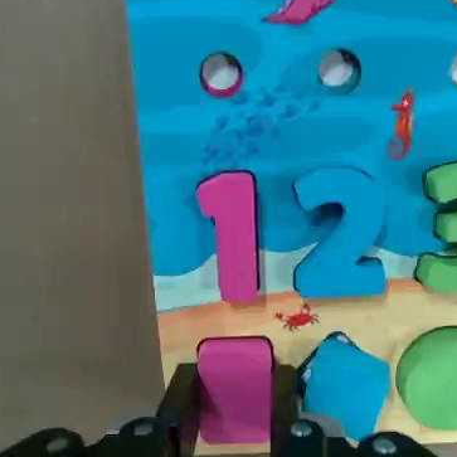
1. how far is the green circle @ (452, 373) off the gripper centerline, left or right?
Roughly 2.7 in right.
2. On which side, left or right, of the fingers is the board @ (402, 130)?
Going by the photo, right.
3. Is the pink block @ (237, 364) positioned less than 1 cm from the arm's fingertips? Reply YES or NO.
NO
